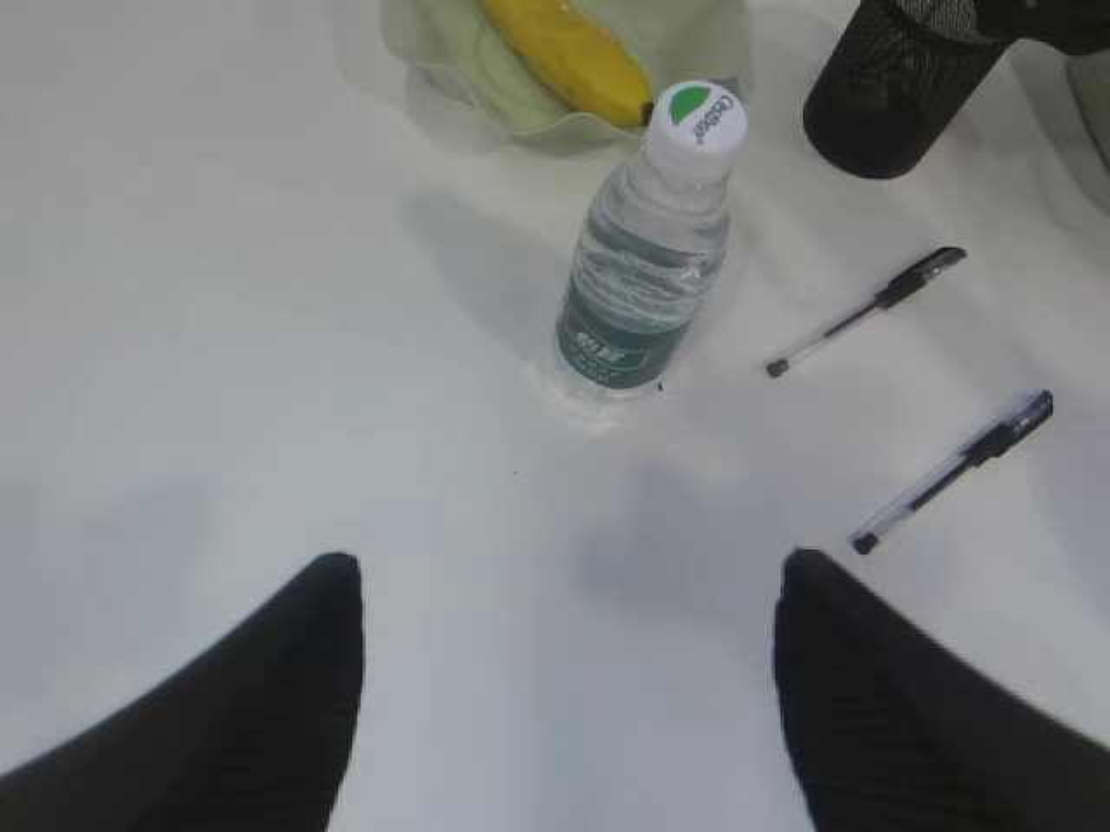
If the only one of the banana and the bottle at [649, 255] left unmoved is the one nearest the lens, is the banana left unmoved?
no
In a camera frame with z pointing forward, is the z-offset from the banana to the bottle at [649, 255] positive or negative?
negative
Compared with the bottle at [649, 255], does the banana have more room between it and the photo's bottom edge?
yes
